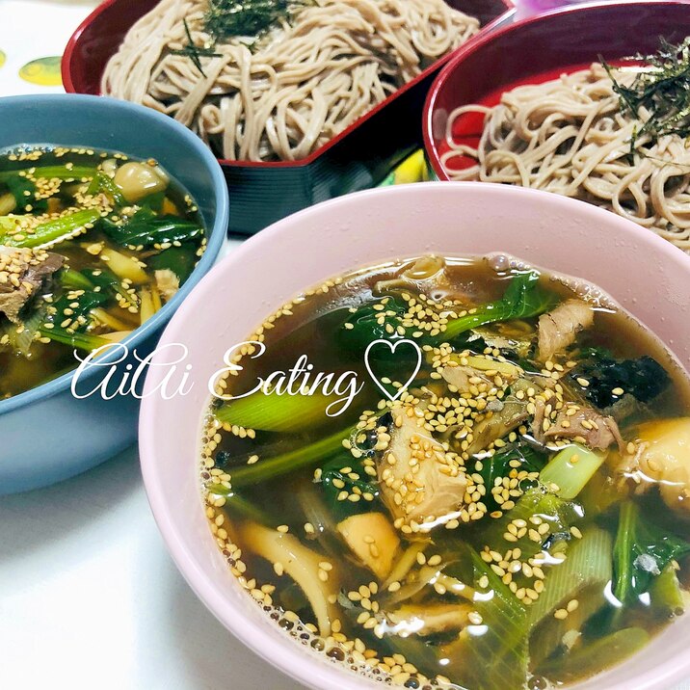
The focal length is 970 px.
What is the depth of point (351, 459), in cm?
25.7
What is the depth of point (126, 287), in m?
0.303
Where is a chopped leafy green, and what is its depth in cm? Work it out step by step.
Location: (288, 461)
Edge pixels: (230, 482), (351, 432)
Size in the image = sqrt((351 - 230)**2 + (482 - 432)**2) = 131 px
Real size ~ 3.5 cm
Depth = focal length * real size / size in the image = 970 * 3.5 / 131 = 25.9 cm
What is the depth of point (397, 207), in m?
0.280
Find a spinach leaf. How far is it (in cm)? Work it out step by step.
Location: (508, 305)
Edge pixels: (442, 333), (553, 292)
Size in the image = sqrt((553 - 442)**2 + (333 - 292)**2) = 118 px
Real size ~ 3.5 cm
Depth = focal length * real size / size in the image = 970 * 3.5 / 118 = 28.8 cm
